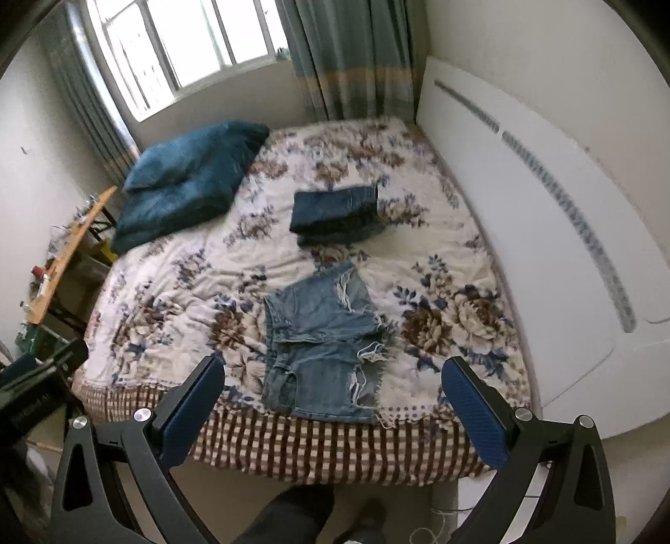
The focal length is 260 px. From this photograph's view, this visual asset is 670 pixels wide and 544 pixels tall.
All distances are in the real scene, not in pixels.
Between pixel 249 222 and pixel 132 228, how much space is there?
735mm

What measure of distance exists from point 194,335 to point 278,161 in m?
0.933

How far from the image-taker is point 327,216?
0.794m

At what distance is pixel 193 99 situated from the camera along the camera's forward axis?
139.1cm

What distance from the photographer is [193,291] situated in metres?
0.831

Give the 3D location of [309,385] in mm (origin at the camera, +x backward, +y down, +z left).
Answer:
(-592, 276, 61)

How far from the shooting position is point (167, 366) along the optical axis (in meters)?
0.667

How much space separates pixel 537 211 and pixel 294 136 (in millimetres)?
1309

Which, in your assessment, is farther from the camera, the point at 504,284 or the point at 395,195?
the point at 395,195

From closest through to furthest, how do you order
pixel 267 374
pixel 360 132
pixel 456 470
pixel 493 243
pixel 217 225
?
1. pixel 456 470
2. pixel 267 374
3. pixel 493 243
4. pixel 217 225
5. pixel 360 132

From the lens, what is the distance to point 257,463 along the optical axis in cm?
47.9

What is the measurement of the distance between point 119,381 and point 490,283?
1.298m

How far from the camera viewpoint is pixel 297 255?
33.71 inches

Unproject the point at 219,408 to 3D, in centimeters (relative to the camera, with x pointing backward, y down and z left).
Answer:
(-57.6, 36.1, 30.7)

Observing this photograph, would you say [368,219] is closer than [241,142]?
Yes

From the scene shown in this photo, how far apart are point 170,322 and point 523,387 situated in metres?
1.106

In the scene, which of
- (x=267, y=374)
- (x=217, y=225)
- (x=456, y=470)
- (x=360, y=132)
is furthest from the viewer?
(x=360, y=132)

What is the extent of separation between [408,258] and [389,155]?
0.614 meters

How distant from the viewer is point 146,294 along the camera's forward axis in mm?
865

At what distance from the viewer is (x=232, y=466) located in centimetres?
47.2

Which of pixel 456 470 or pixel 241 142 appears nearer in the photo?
pixel 456 470

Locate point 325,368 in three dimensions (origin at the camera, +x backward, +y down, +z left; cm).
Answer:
(-61.1, 23.5, 2.4)

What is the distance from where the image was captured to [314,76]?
1.301 meters
